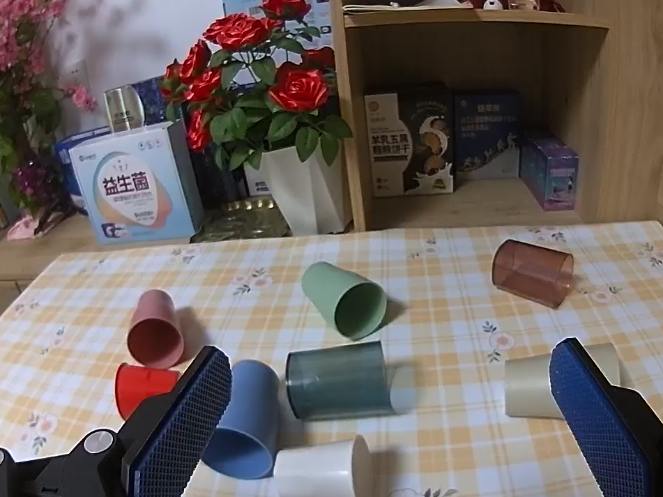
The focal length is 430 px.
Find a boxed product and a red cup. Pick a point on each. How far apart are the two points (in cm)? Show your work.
Boxed product: at (407, 121), depth ≈ 84.0 cm
Red cup: at (155, 341), depth ≈ 47.7 cm
Gap across the image ≈ 49.1 cm
Depth gap = 84.0 − 47.7 = 36.3 cm
Distance = √(gap across the image² + depth gap²) = √(49.1² + 36.3²) = 61.1 cm
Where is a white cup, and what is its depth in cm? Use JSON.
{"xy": [322, 477], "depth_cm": 28.2}
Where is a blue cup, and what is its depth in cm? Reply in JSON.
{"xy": [240, 449], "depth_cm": 34.7}
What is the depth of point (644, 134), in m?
0.625
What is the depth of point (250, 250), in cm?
70.4
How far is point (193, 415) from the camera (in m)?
0.087
